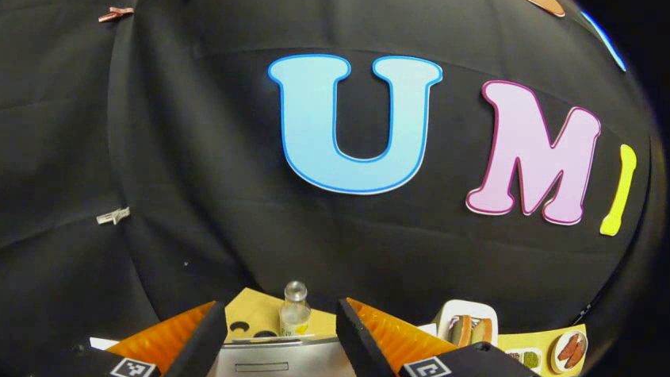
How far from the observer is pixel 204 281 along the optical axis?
65.8 centimetres

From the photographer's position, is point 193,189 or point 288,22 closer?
point 288,22

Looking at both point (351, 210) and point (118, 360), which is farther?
point (351, 210)

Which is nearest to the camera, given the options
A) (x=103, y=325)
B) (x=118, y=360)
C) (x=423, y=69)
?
(x=118, y=360)

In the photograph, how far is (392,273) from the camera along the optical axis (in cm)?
54.1

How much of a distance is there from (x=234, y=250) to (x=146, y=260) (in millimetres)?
345

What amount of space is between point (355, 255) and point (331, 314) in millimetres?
208

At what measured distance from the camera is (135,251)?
1.940 feet

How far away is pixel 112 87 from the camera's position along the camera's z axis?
0.448 m

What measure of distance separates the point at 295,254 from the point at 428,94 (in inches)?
18.67

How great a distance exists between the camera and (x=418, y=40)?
380mm

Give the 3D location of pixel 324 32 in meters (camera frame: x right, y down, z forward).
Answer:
(0.001, -0.337, 0.403)

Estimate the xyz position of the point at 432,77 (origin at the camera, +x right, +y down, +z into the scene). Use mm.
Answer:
(190, -226, 401)

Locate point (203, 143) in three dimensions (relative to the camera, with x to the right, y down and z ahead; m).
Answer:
(-0.290, -0.120, 0.506)

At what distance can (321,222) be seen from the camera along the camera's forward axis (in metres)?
0.530

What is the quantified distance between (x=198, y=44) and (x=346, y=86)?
0.367 meters

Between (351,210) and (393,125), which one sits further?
(351,210)

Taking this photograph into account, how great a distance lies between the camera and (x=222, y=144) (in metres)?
0.507

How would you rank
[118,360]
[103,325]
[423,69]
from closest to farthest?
[118,360]
[423,69]
[103,325]

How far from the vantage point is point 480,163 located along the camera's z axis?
1.432 feet

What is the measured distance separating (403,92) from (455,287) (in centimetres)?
49.5

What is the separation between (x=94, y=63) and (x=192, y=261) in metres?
0.749

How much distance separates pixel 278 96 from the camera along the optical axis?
463 millimetres
